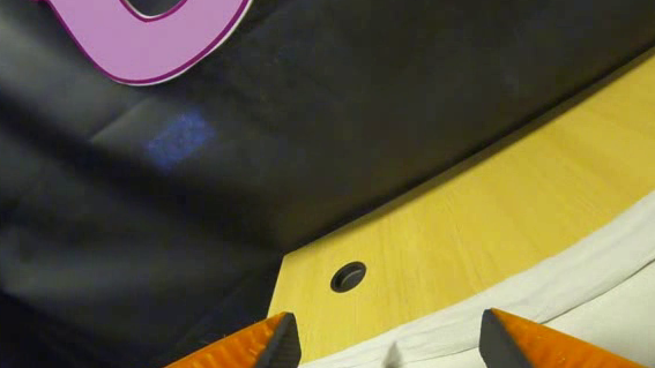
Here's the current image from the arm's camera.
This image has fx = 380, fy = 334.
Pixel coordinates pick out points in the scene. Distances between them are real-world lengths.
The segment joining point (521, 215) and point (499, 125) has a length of 173 millimeters.
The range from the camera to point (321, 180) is 500 millimeters.
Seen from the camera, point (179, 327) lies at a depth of 598 millimeters.
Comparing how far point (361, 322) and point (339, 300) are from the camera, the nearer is point (361, 322).
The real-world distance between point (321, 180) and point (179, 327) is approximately 418 millimeters.
